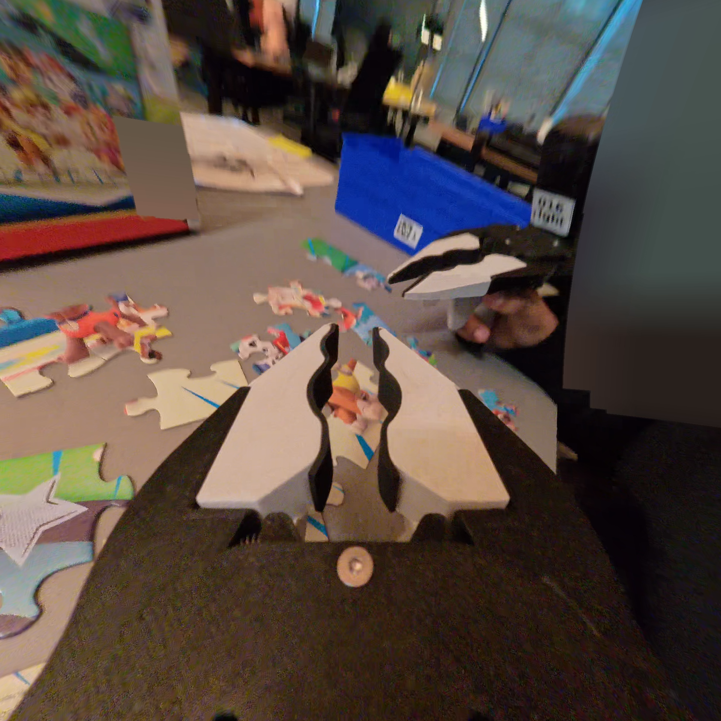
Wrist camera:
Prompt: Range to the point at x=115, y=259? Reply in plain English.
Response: Close to 26.4 cm.

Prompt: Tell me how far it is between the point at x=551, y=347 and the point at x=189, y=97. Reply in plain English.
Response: Roughly 448.2 cm in a straight line.

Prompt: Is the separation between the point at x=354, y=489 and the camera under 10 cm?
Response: nope

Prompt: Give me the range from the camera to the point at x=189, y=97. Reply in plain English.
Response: The camera is 320.3 cm from the point at x=189, y=97.

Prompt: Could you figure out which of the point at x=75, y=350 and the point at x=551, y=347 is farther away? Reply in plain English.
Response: The farther one is the point at x=551, y=347.

